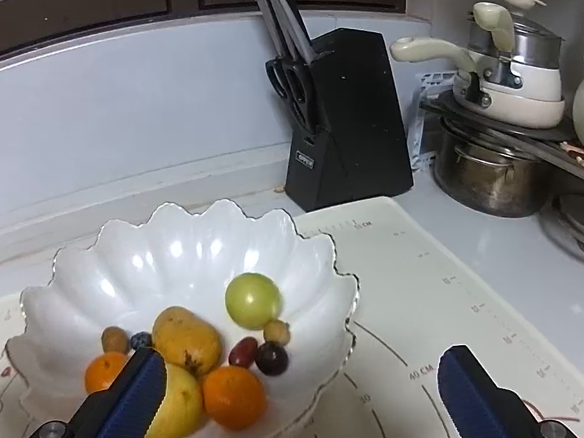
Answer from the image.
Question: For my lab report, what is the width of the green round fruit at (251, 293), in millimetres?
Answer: 47

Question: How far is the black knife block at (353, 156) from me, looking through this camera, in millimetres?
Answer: 477

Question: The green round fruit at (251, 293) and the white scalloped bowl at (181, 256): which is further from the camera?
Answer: white scalloped bowl

